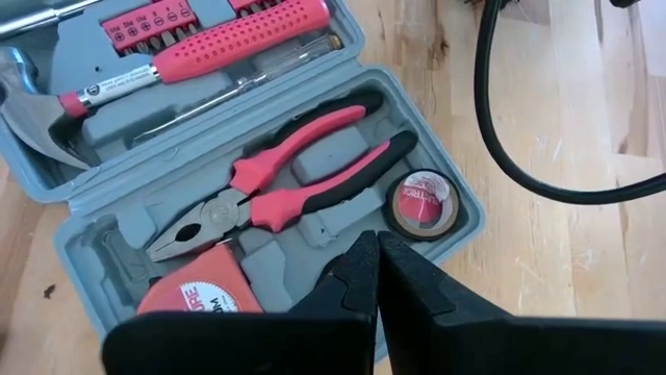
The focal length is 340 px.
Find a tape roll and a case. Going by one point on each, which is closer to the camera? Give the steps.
Tape roll: at (421, 207), depth ~ 20.1 cm
Case: at (153, 177), depth ~ 17.4 cm
Depths: 17.4 < 20.1
Closer to the camera: case
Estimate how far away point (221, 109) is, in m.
0.189
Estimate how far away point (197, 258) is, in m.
0.168
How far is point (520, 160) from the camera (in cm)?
24.3
